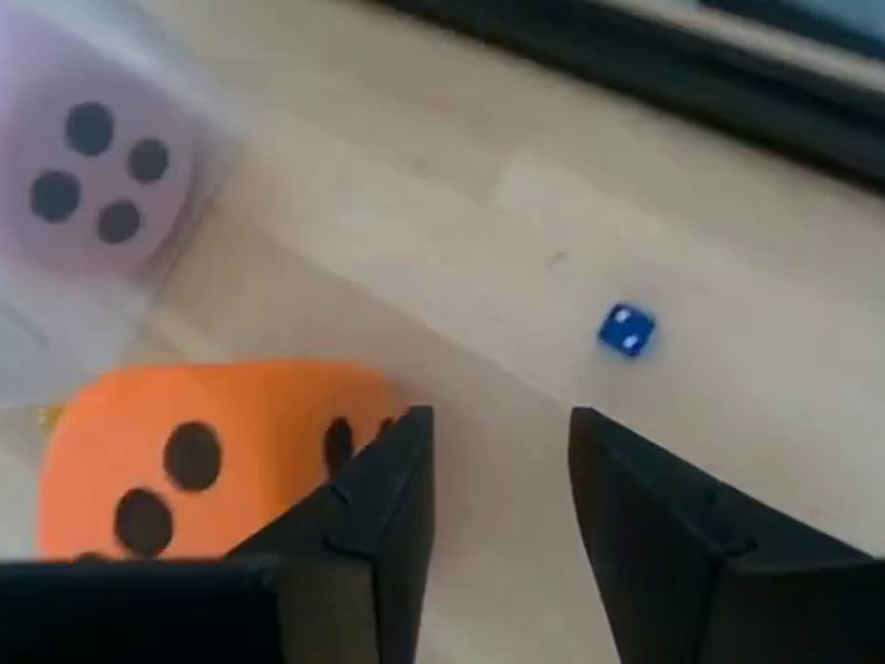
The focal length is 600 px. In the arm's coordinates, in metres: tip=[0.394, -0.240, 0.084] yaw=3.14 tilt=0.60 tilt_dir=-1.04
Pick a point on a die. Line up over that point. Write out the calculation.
Die: at (629, 325)
Spot straight below the gripper: (578, 426)
Error right in the image ≈ 0.018 m
Error up in the image ≈ 0.030 m
Image right, in the arm's axes = (cos(yaw), sin(yaw)) = (cos(3.14), sin(3.14)) = (-1.000, 0.002)
Image up, in the arm's axes = (-sin(yaw), cos(yaw)) = (-0.002, -1.000)
Move = error right × image right + error up × image up = 0.018 × (-1.000, 0.002) + 0.030 × (-0.002, -1.000) = (-0.018, -0.030) m
New position = tip + move = (0.394, -0.240) + (-0.018, -0.030) = (0.376, -0.270) m
Distance to move = √((-0.018)² + (-0.030)²) = 0.035 m
Lined up already (within 0.02 m)? 0.035 ≥ 0.02, so no
